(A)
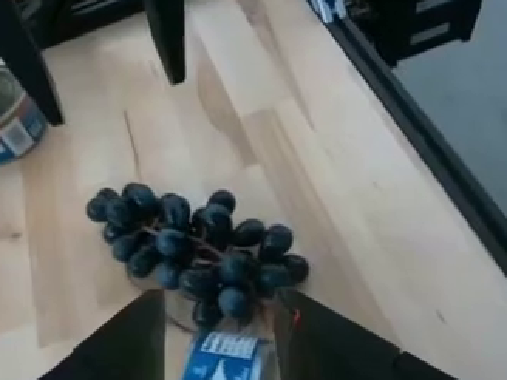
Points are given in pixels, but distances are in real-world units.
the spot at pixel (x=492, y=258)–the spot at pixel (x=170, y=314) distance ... 19 centimeters.
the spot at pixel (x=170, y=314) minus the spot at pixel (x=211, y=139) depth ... -8 centimeters.
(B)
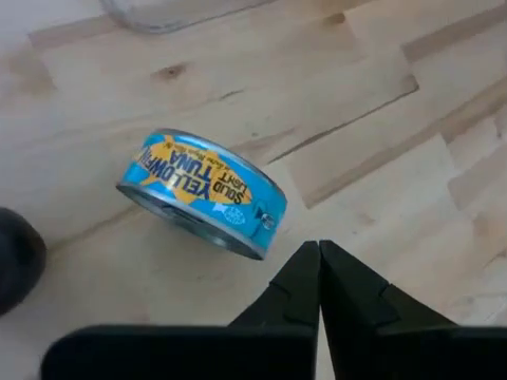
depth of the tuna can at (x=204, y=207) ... 15 centimeters.
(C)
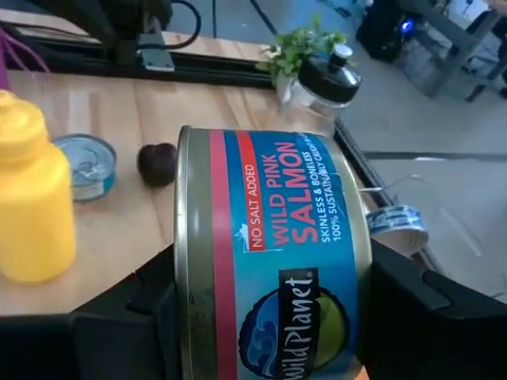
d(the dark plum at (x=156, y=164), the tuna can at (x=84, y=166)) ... 8 centimeters.
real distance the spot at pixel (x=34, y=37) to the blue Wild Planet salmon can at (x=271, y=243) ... 66 centimeters.
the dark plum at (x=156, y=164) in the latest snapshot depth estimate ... 42 centimeters.
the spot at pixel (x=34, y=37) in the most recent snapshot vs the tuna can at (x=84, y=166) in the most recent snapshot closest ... The tuna can at (x=84, y=166) in the most recent snapshot.
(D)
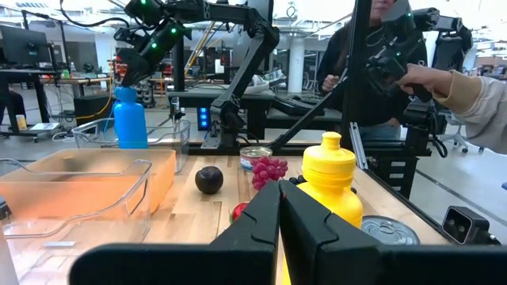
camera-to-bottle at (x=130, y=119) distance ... 66 centimeters.
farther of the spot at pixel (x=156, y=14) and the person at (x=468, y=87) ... The spot at pixel (x=156, y=14).
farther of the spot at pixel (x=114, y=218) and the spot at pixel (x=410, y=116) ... The spot at pixel (x=410, y=116).
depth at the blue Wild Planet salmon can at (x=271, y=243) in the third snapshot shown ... 8 centimeters.
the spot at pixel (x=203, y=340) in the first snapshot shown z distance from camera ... 22 centimeters.
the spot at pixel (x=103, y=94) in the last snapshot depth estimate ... 476 centimeters.
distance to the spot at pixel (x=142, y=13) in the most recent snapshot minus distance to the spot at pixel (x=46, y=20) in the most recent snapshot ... -378 centimeters.
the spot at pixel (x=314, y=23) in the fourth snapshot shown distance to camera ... 421 centimeters.
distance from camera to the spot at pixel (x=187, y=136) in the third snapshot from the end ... 16 centimeters.
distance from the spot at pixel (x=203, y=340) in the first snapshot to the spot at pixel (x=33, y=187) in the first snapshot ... 23 centimeters.
